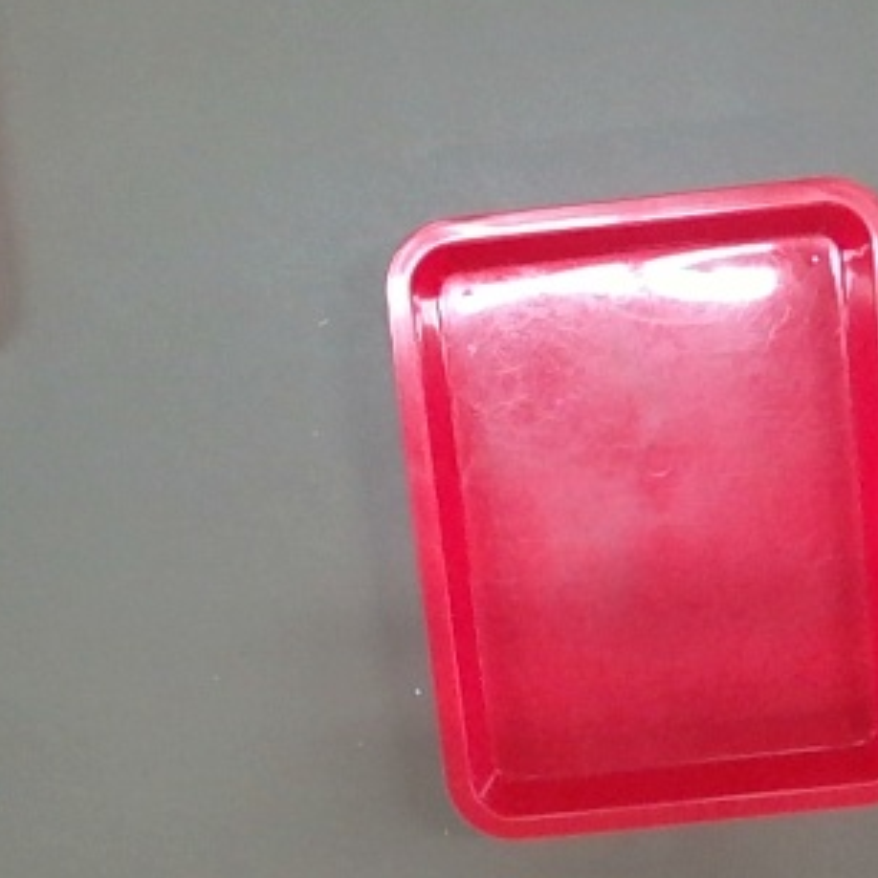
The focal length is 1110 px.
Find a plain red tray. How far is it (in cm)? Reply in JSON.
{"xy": [658, 385], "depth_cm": 60.2}
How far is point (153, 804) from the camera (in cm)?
63.7
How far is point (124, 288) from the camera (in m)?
0.602
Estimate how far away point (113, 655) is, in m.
0.627
